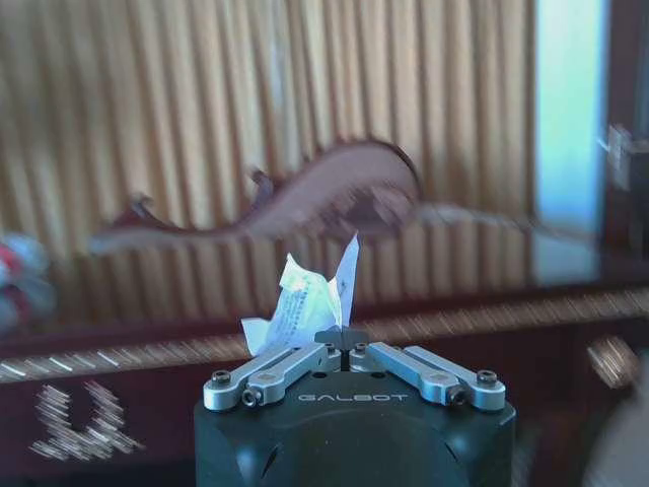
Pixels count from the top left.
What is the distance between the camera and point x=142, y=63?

~228.8 centimetres.

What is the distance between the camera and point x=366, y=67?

~243.2 centimetres.

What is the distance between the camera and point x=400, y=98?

~247.7 centimetres.

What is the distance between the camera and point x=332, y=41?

~238.7 centimetres.

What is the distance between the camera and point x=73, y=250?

~243.2 centimetres.

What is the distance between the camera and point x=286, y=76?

~236.4 centimetres.

